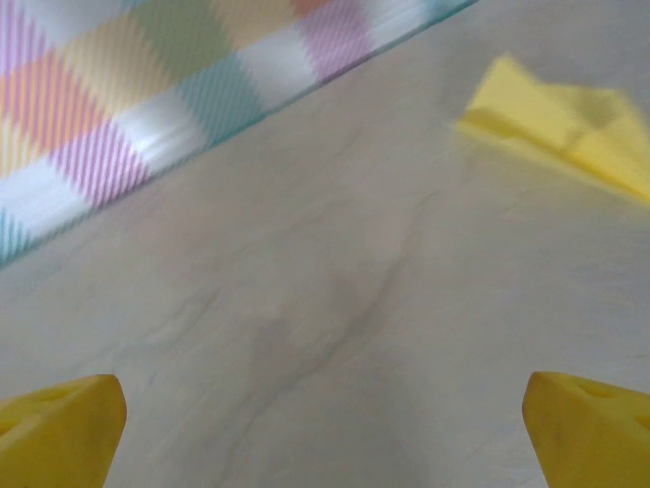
- Distance from camera to the plane at pixel (x=569, y=117): does it exceed 20cm?
- Yes
- What's the 3D distance point (x=484, y=142) to the plane at pixel (x=569, y=117)? Measure in centimetres.
- Around 7.5cm
- Please report the distance between the lens and point (x=447, y=428). Measure in centimetres.
- Around 21.9cm
- Say whether point (x=178, y=36) is located less than 100cm from the camera that shot this.
- Yes
- Length of the straight line joining point (x=447, y=428) and point (x=178, y=36)? Measure in centimetres.
- Around 47.8cm
- What's the depth of point (x=512, y=467) in this frame? Measure in centimetres.
- Around 19.9cm
- So how far away from us is point (x=484, y=142) in this picture? Measure in centimetres.
- Around 35.7cm
